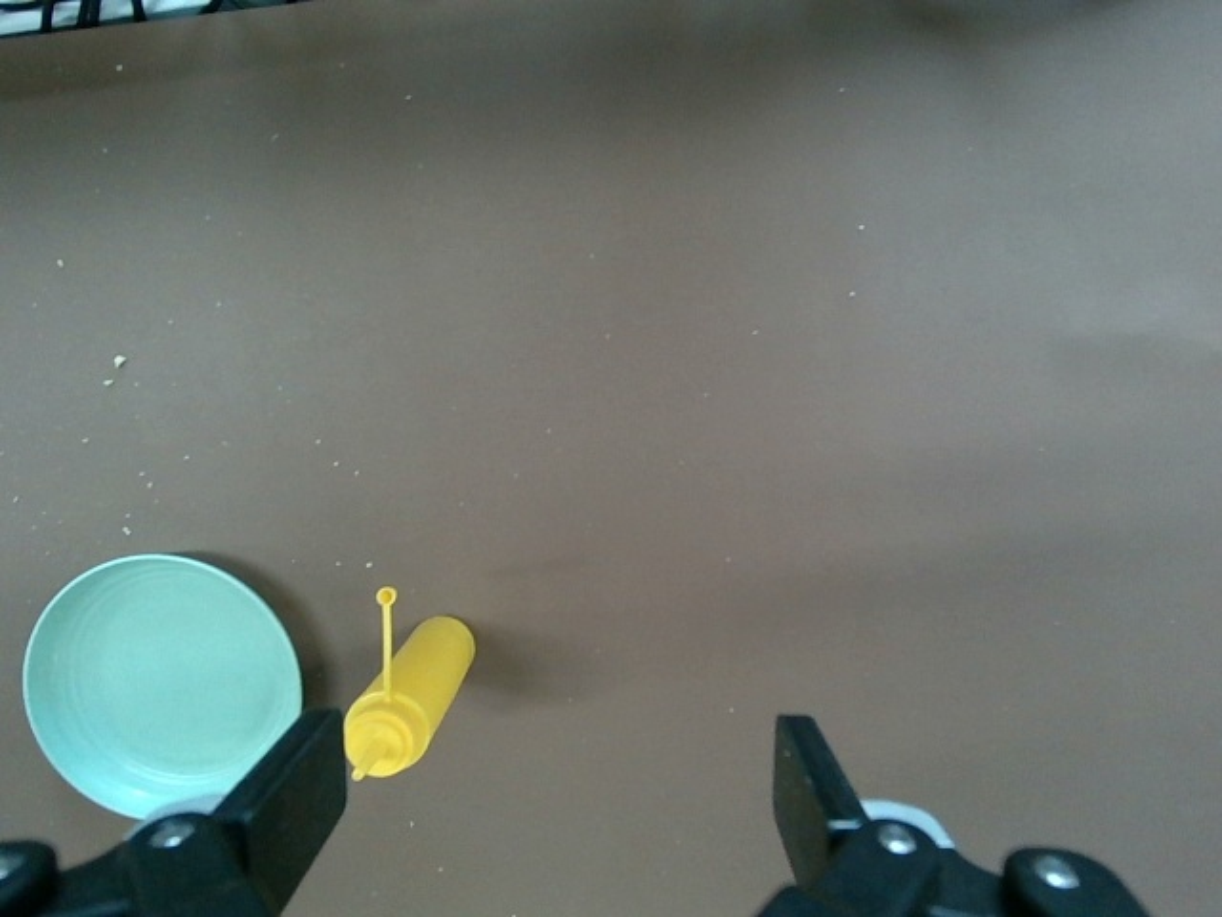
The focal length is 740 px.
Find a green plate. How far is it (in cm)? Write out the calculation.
Position in the image: (163, 677)
Endpoints: (65, 776), (244, 584)
Apparent size = √((244 - 65)² + (776 - 584)²) = 262 px
True size ≈ 19.2 cm
Distance from the camera = focal length · true size / apparent size = 740 · 19.2 / 262 = 54.2 cm
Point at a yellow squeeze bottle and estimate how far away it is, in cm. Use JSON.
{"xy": [392, 721], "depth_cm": 40.5}
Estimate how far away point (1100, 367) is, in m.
0.520
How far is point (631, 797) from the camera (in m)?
0.553
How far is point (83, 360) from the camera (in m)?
0.522
